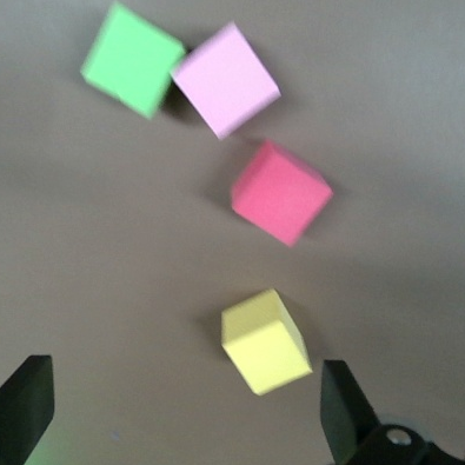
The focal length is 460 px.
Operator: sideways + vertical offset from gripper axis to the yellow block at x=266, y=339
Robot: Right 5.5 centimetres / down 7.8 centimetres
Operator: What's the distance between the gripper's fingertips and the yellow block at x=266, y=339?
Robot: Approximately 26.5 centimetres
